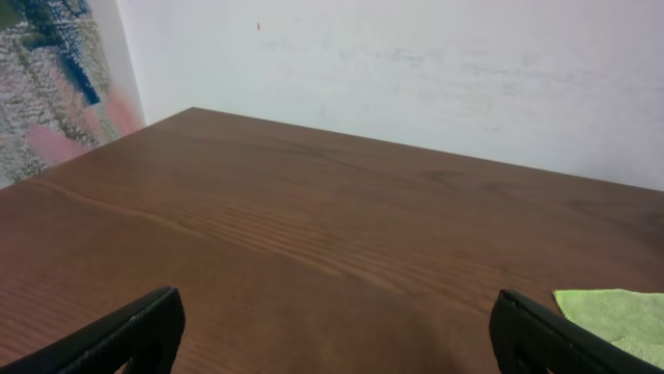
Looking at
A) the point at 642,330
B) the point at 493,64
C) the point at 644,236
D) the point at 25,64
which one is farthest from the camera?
the point at 25,64

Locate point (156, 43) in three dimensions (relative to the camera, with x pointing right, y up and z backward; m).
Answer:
(-0.398, 0.319, -0.741)

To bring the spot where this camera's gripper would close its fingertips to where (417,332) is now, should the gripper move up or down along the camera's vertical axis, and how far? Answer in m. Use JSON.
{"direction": "down", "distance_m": 0.090}

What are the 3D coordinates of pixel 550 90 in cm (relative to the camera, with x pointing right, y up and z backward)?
(34.5, 15.4, -53.6)

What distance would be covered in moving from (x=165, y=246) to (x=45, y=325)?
0.11 m

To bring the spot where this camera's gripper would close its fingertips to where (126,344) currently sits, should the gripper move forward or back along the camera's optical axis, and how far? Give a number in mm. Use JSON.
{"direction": "back", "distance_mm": 24}

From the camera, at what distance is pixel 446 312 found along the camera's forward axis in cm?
30.4

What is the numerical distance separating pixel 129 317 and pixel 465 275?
0.33 metres

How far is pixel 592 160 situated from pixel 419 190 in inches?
12.71

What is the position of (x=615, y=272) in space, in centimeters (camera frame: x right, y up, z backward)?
(30.0, -9.2, -35.7)

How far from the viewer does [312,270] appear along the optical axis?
1.114 ft

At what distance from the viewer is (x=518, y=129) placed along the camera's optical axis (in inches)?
22.70

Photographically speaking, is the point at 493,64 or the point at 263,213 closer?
the point at 263,213

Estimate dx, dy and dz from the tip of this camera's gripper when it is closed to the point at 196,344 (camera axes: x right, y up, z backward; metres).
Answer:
(-0.109, -0.091, -0.170)

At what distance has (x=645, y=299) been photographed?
0.33m

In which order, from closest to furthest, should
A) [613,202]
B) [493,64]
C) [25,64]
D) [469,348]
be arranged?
[469,348] < [613,202] < [493,64] < [25,64]

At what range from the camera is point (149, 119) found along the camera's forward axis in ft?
2.78

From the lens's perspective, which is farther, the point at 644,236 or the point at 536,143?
the point at 536,143

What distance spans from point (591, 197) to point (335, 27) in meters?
0.49

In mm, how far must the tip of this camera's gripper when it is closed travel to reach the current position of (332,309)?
219

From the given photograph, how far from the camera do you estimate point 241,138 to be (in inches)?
23.96

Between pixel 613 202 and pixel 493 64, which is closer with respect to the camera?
pixel 613 202

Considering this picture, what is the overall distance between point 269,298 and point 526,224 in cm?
32.9

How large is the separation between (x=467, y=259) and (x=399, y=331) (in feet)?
0.42

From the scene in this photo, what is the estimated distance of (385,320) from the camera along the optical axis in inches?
11.53

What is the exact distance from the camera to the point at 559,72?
521mm

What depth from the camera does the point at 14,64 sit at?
579 mm
